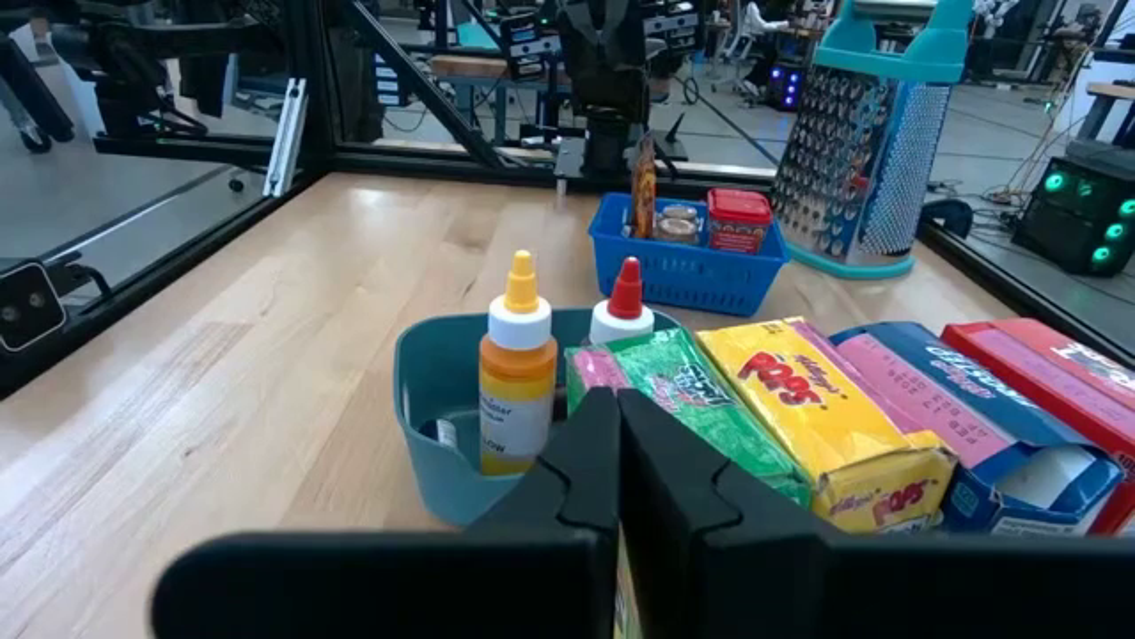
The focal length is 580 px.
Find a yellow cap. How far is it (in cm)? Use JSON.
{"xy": [522, 302], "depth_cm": 24.6}
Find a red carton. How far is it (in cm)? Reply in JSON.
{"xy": [1077, 384], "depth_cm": 17.5}
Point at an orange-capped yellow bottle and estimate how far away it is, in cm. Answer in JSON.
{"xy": [518, 345], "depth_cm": 24.9}
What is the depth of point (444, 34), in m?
2.108
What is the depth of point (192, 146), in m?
0.733
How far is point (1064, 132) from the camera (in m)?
3.403
